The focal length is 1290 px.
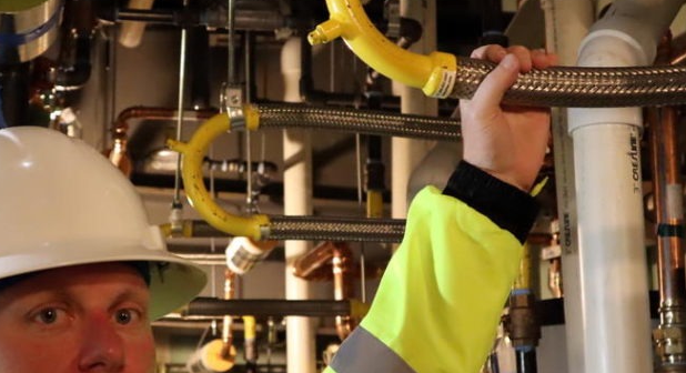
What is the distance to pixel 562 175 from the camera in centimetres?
223

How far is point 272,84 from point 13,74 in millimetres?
2425

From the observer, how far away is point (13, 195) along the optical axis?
1164 millimetres

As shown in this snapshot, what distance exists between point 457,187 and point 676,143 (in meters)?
1.45

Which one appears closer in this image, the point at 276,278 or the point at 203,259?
the point at 203,259

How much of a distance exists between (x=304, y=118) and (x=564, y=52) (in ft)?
1.58

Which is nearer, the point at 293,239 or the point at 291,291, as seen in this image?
the point at 293,239

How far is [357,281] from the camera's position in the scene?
563cm

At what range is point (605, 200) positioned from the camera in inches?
69.8

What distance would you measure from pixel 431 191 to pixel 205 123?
967mm

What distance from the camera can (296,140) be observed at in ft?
15.2

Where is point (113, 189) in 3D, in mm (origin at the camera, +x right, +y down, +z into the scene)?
(-217, 3, 1212)

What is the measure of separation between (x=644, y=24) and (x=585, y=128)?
0.19 m

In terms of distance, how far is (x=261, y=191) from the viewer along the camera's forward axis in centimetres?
529

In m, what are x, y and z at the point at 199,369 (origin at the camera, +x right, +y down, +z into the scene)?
(-0.69, 0.87, 6.15)

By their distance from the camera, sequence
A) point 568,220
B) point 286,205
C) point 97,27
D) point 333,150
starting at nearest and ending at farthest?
point 568,220 < point 97,27 < point 286,205 < point 333,150

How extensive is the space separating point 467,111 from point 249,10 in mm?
1661

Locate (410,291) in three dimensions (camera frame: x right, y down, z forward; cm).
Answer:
(7, 10, 128)

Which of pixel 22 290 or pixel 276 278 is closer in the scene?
pixel 22 290

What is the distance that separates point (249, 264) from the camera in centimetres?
406

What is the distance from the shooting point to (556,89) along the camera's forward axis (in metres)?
1.25

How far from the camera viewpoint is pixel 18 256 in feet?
3.62

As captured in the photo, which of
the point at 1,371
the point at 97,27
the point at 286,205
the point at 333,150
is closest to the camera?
the point at 1,371
